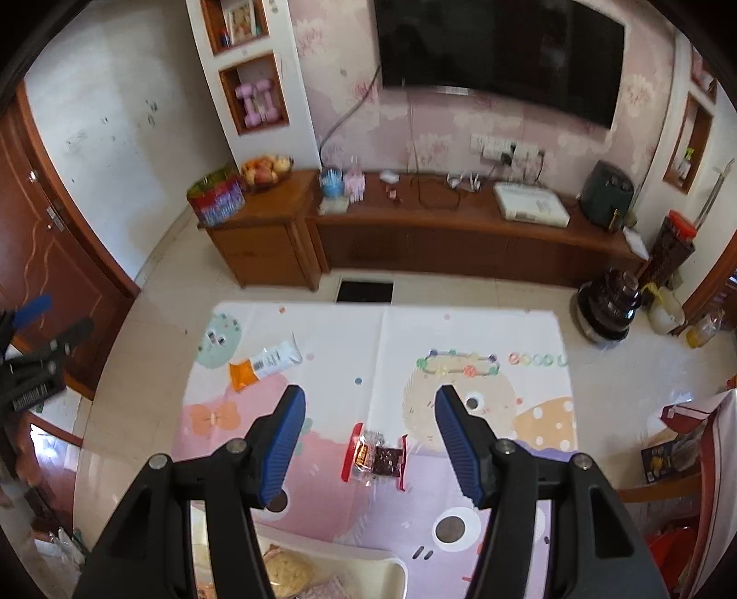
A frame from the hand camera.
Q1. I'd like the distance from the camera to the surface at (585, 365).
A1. 102.0cm

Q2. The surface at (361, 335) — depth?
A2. 46.1cm

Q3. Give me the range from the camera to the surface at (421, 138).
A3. 113.3cm

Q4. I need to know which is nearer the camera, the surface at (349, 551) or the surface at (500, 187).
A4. the surface at (349, 551)

